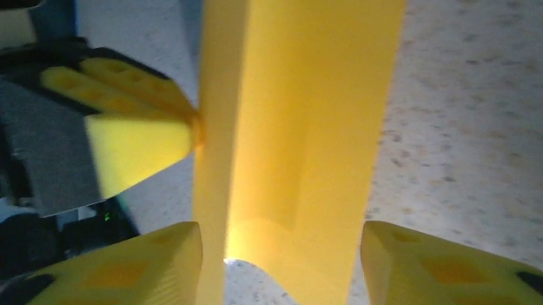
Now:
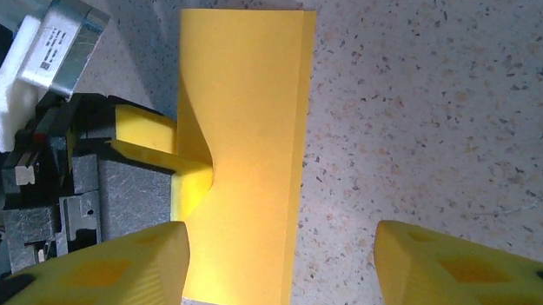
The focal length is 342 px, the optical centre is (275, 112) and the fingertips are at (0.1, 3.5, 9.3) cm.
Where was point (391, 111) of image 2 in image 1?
[515, 79]
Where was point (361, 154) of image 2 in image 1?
[462, 135]
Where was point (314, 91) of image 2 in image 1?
[400, 51]
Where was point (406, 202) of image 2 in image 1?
[525, 204]
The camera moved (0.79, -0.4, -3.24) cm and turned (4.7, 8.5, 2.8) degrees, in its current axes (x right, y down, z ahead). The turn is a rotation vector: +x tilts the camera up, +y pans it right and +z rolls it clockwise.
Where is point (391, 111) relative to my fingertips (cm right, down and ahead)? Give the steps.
Match in image 1: (515, 79)
Lens distortion: small
Corrected for the turn = (515, 79) rotated by (-4.7, -8.5, -2.8) degrees = (444, 99)
Disparity in x = 444 - 391 = 53 px
Pixels from centre = 444 - 275 = 169 px
Depth = (focal length * move right - pixels from centre * move ahead) / disparity = (342 * 0.79 - 169 * (-3.24)) / 53 = (270.18 - (-547.56)) / 53 = 817.74 / 53 = 15.4 cm
Right of the camera = (x - centre x) * depth / focal length = (391 - 275) * 15.4 / 342 = 5.2 cm
Down from the camera = (y - centre y) * depth / focal length = (111 - 112) * 15.4 / 342 = 0.0 cm
Offset = (right, down, depth) - fingertips = (5.2, 0.0, 15.4) - (0.1, 3.5, 9.3) = (5.1, -3.5, 6.1) cm
Between the fingers? no
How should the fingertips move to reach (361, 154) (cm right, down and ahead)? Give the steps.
Match in image 1: (462, 135)
Lens distortion: small
Corrected for the turn = (462, 135) rotated by (-4.7, -8.5, -2.8) degrees = (403, 154)
Disparity in x = 403 - 361 = 42 px
Pixels from centre = 403 - 275 = 128 px
Depth = (focal length * move right - pixels from centre * move ahead) / disparity = (342 * 0.79 - 128 * (-3.24)) / 42 = (270.18 - (-414.72)) / 42 = 684.9 / 42 = 16.3 cm
Right of the camera = (x - centre x) * depth / focal length = (361 - 275) * 16.3 / 342 = 4.1 cm
Down from the camera = (y - centre y) * depth / focal length = (154 - 112) * 16.3 / 342 = 2.0 cm
Offset = (right, down, depth) - fingertips = (4.1, 2.0, 16.3) - (0.1, 3.5, 9.3) = (4.0, -1.5, 7.0) cm
Between the fingers? no
